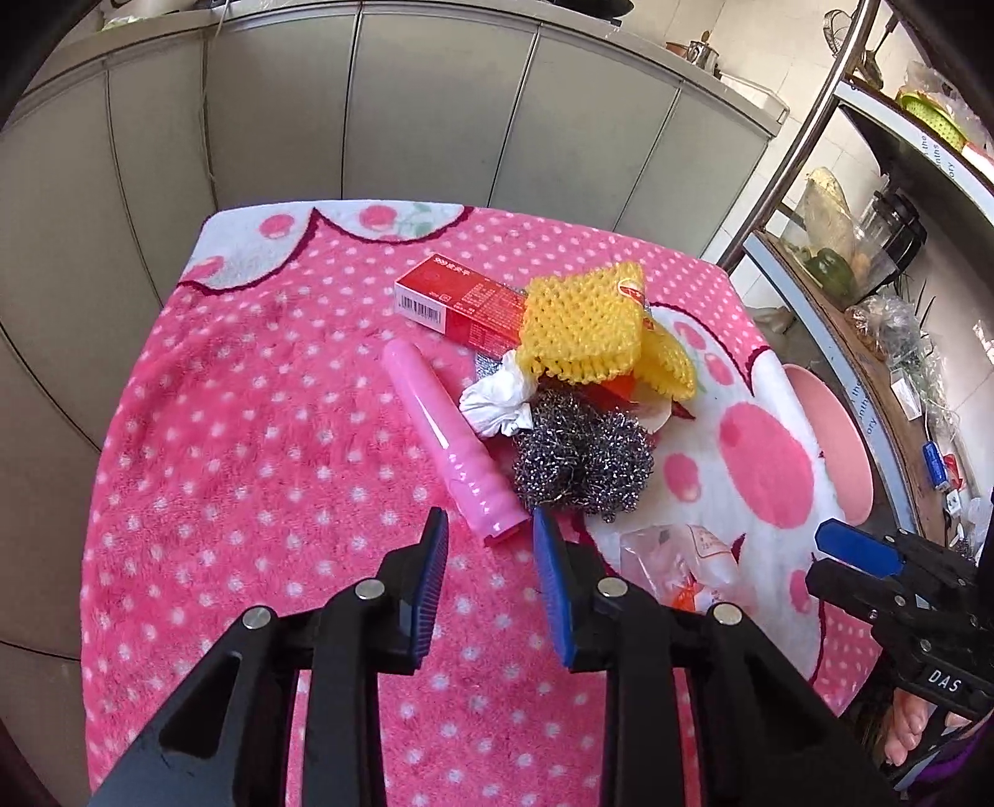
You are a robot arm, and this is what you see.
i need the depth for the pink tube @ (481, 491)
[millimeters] About 149 mm.
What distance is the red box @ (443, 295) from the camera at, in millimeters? About 191 mm.
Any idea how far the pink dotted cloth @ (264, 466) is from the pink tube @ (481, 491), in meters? About 0.100 m.
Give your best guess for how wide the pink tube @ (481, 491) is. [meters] About 0.021 m.
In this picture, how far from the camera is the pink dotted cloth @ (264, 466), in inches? About 6.0 in.
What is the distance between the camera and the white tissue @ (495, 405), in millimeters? About 164 mm.
